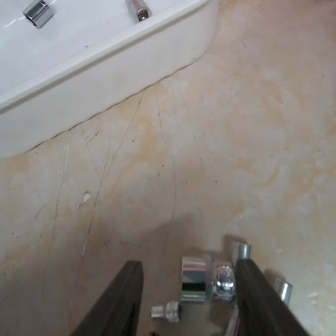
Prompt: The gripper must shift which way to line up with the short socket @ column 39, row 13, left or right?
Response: left

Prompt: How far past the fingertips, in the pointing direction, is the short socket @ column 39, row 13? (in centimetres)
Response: 18.2 cm

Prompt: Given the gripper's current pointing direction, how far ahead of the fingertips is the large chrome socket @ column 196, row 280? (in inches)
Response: 0.6 in

